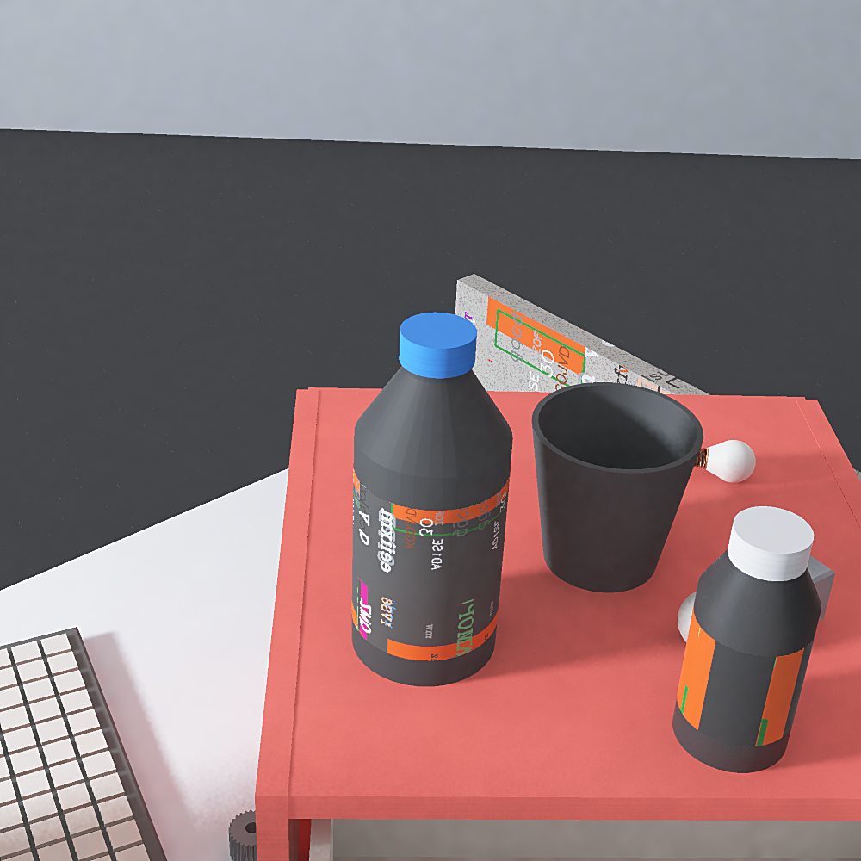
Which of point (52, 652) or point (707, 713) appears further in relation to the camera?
point (52, 652)

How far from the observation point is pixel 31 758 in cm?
79.3

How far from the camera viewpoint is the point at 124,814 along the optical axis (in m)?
0.761

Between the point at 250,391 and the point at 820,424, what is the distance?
1.895 meters

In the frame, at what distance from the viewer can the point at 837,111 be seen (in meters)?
3.715

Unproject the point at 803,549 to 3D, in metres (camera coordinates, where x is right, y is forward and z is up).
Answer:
(0.138, 0.500, -0.044)

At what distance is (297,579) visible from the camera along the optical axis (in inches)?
25.14

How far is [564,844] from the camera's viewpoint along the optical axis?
0.621m

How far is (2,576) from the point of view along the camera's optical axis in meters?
2.083

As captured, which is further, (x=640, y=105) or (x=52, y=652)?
(x=640, y=105)

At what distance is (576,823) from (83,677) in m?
0.376

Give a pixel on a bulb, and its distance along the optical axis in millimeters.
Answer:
(727, 461), 710 millimeters

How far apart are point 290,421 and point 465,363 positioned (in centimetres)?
199.5

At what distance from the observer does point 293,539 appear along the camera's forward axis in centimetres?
66.5

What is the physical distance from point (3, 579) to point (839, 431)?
1.520m

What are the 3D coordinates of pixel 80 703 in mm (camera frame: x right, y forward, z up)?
(-216, 833, -169)

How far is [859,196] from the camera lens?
139.86 inches

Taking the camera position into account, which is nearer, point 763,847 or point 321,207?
point 763,847
